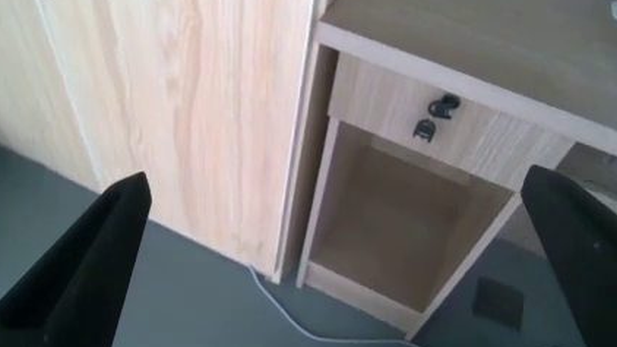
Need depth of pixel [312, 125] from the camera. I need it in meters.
0.735 meters
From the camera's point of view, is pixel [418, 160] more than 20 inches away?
yes
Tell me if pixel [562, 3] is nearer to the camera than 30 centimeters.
no
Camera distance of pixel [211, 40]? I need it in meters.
0.662 meters
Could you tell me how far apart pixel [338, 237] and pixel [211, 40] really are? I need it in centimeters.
54.7 centimeters
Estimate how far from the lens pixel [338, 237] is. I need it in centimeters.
105.8 centimeters
